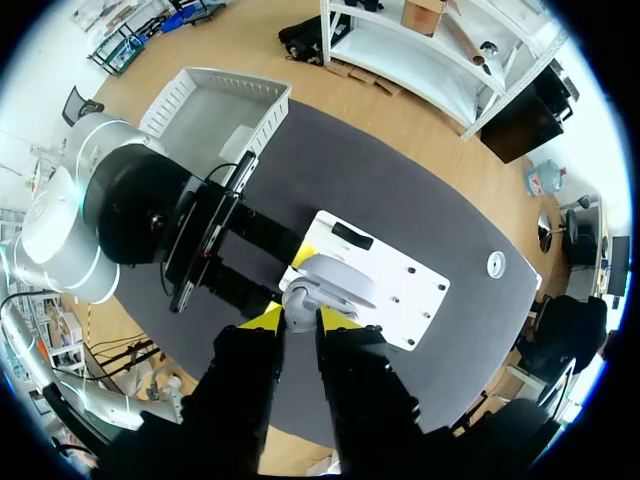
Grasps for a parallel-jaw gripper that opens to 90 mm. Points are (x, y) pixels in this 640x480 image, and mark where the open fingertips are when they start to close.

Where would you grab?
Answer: [[344, 248], [355, 226]]

